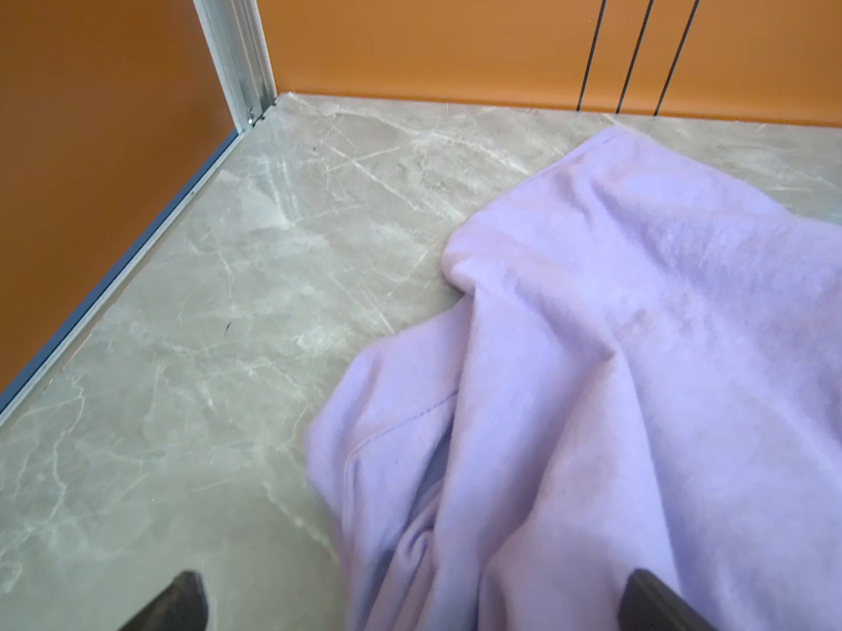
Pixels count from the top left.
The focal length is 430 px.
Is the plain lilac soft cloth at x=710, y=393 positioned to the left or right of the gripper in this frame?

Right.

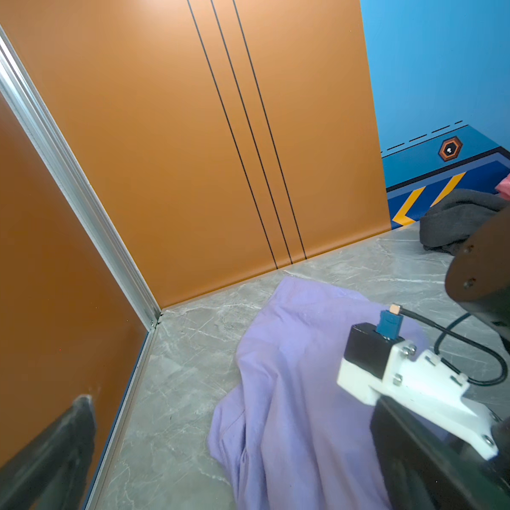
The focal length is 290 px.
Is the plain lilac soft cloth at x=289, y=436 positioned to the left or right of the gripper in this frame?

Right.

